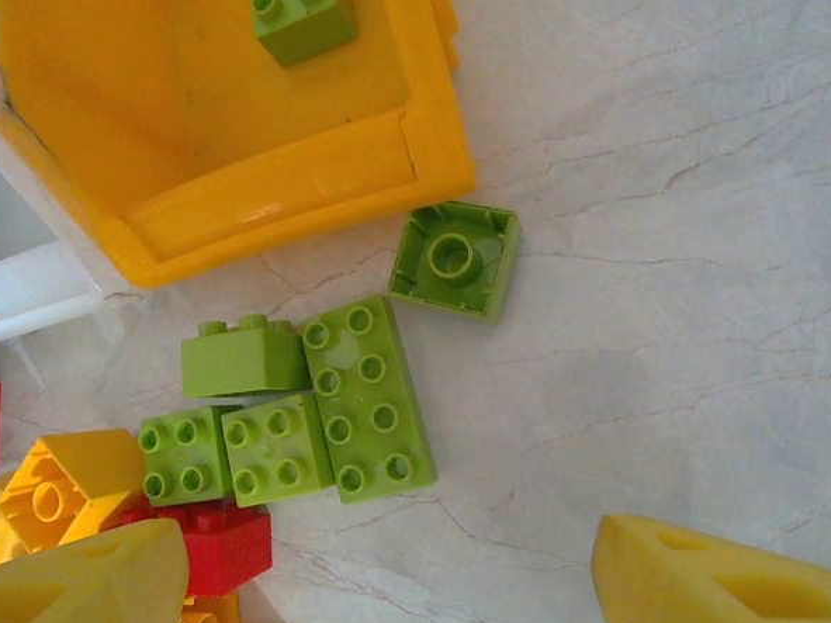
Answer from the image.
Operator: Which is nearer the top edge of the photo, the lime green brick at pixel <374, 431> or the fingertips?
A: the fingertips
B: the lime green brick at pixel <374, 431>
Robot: B
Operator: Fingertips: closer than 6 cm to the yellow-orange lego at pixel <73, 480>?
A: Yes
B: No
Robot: B
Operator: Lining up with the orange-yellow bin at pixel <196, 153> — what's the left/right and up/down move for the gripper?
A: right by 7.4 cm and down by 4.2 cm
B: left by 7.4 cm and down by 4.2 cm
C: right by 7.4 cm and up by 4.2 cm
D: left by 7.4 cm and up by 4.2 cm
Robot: D
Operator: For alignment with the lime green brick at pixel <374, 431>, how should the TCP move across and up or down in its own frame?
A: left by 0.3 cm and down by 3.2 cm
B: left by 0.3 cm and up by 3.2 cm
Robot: A
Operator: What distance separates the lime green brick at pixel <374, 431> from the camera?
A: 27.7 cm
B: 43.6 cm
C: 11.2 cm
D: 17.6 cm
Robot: D
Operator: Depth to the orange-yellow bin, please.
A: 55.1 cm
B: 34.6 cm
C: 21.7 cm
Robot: C
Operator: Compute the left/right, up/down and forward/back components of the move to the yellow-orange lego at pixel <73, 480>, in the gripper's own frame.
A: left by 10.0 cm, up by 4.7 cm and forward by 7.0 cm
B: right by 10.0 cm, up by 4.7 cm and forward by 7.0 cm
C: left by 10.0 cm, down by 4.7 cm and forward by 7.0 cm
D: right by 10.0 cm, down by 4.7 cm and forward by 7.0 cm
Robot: C
